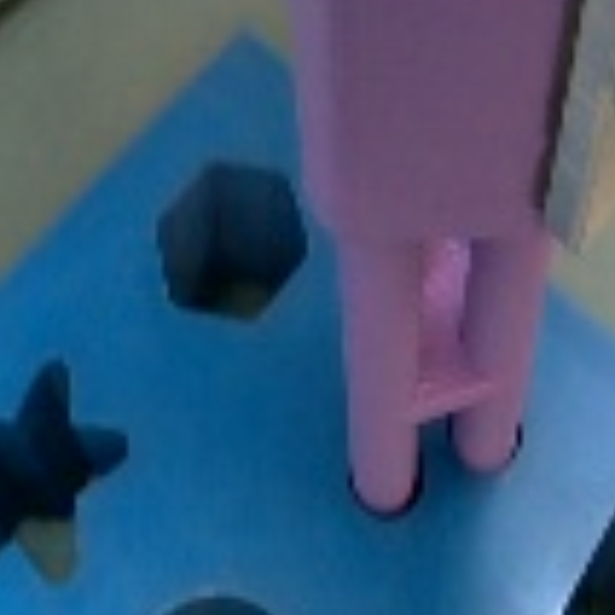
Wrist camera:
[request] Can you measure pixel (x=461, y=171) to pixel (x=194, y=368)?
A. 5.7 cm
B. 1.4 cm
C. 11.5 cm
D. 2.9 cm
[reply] C. 11.5 cm
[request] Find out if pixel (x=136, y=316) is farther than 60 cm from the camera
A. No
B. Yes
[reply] A. No
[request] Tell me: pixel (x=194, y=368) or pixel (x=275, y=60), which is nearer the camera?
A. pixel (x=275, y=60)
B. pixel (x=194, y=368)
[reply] B. pixel (x=194, y=368)
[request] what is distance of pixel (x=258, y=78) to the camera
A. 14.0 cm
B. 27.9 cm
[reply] B. 27.9 cm
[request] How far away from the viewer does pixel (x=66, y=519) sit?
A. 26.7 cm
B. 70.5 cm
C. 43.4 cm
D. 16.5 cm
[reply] A. 26.7 cm
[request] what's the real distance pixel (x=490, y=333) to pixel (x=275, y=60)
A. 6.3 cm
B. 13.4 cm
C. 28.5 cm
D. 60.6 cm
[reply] B. 13.4 cm
